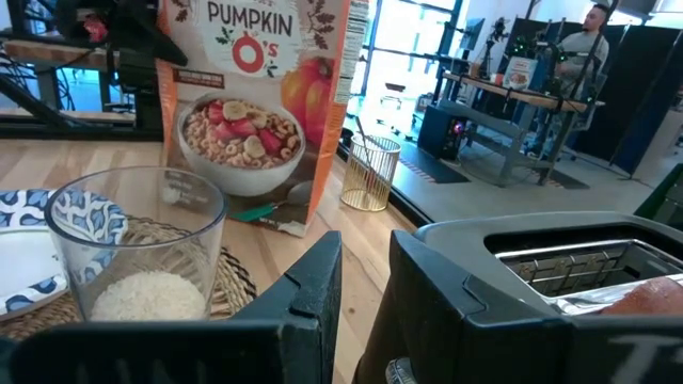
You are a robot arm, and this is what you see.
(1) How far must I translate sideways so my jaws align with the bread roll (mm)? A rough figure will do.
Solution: right 138 mm
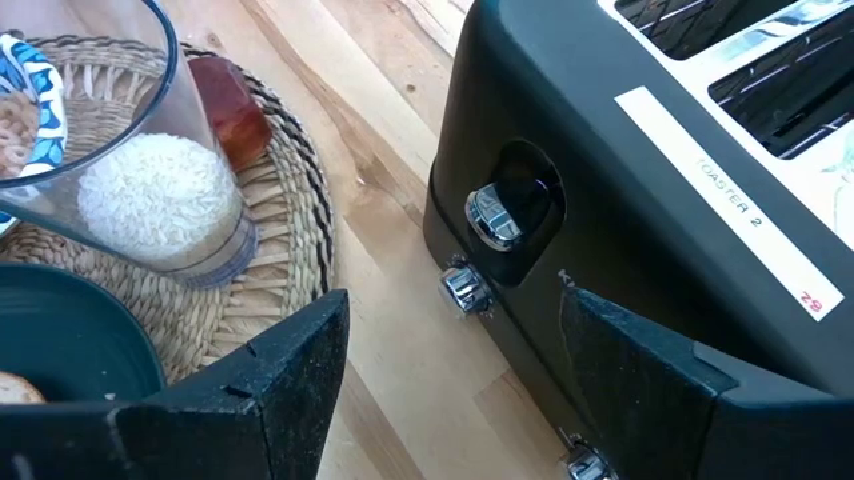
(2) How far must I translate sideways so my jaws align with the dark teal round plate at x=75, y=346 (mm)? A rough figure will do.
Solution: left 198 mm
